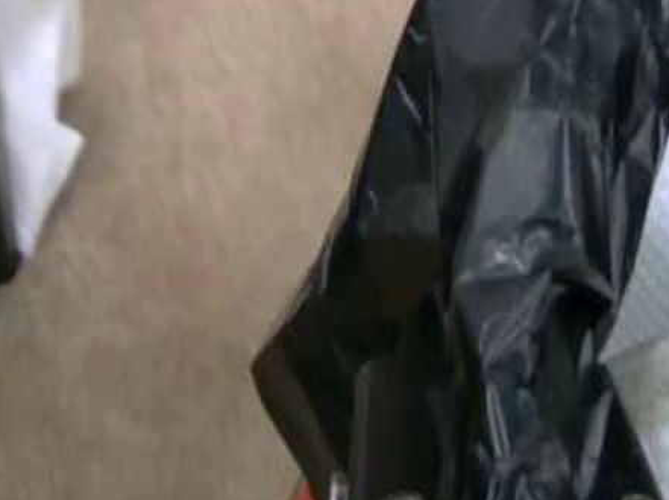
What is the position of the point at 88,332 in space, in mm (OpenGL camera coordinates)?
(-161, -42, -505)

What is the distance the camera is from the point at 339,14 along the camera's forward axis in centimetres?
67.7

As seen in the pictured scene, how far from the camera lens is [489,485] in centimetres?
9.0

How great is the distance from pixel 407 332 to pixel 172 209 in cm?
46.4

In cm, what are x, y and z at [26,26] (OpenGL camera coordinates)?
(-16.4, 8.9, -42.6)

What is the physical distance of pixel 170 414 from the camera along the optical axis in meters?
0.493

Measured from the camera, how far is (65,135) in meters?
0.554

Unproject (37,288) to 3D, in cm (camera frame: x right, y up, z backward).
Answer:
(-19.5, -2.0, -51.1)

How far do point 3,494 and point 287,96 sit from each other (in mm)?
312

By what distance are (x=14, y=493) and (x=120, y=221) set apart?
0.160 metres

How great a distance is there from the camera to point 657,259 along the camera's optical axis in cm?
16.2

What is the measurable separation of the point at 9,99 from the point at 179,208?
0.484 feet

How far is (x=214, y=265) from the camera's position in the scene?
0.546 metres

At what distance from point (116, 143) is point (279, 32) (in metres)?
0.162

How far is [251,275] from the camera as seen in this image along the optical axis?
1.801ft

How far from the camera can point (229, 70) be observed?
62.4cm

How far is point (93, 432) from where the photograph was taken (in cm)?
47.7

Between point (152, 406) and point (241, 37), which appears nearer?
point (152, 406)
